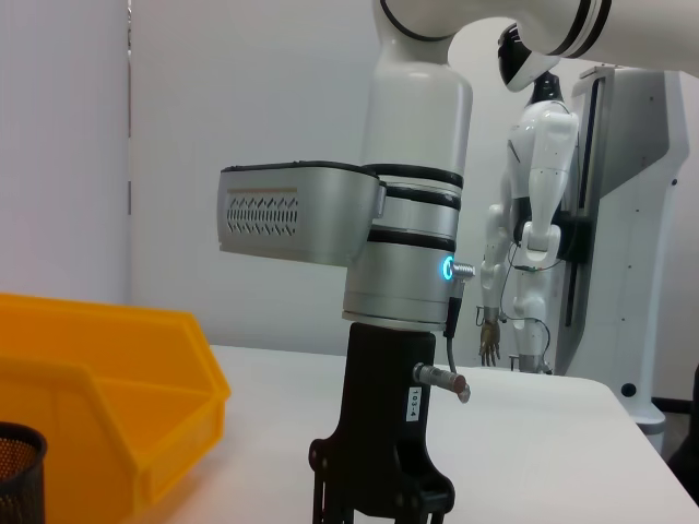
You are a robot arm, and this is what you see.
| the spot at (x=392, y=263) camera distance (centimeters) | 33.7 |
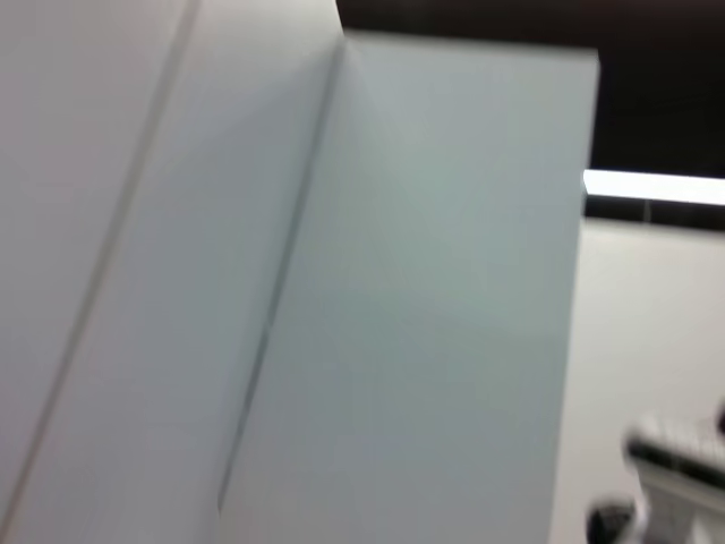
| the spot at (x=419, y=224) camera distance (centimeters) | 99.6 |
